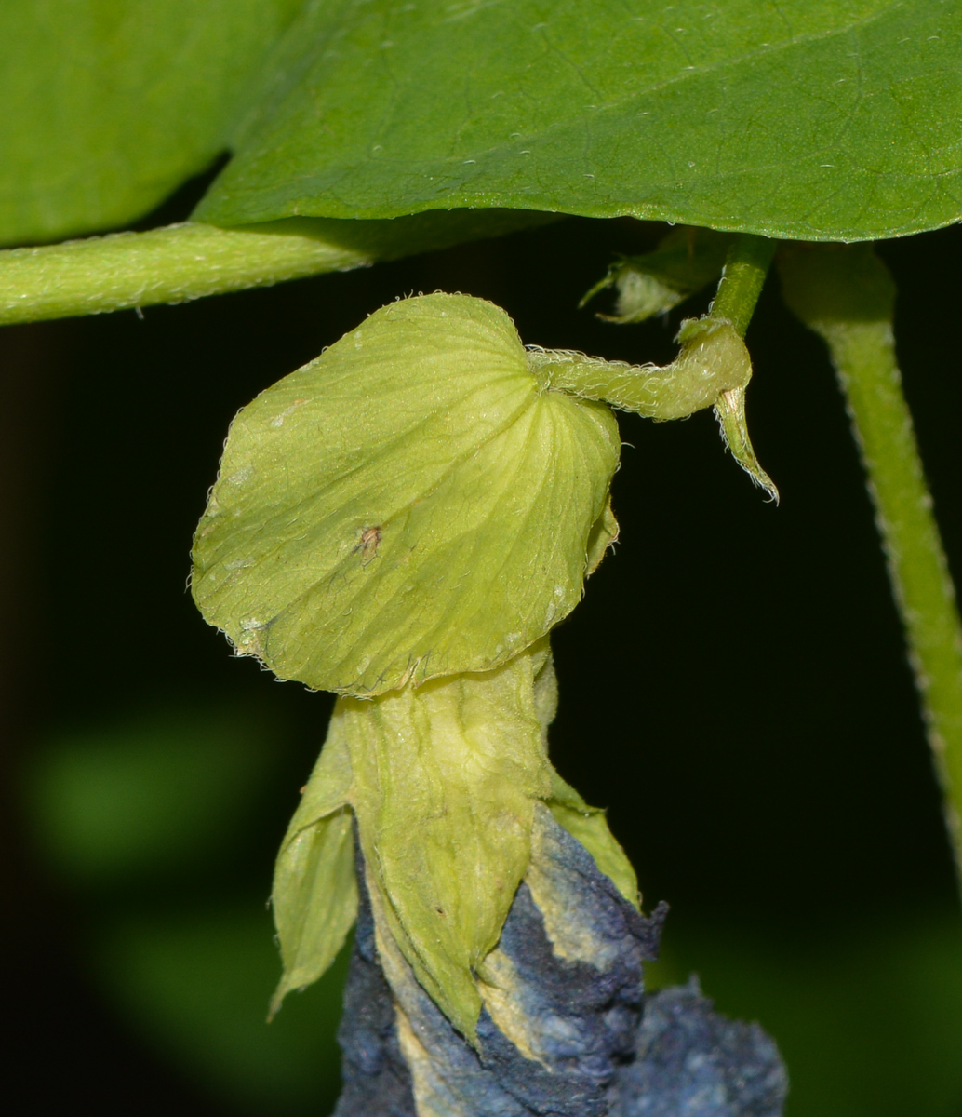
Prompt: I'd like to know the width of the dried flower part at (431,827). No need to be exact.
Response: 1 centimetre

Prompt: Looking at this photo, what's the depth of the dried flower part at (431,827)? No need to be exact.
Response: 7 centimetres

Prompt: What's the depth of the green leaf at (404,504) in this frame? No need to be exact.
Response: 6 centimetres

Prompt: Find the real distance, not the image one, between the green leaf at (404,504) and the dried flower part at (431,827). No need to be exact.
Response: 1 centimetre

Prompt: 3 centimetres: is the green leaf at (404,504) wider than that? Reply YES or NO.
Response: NO

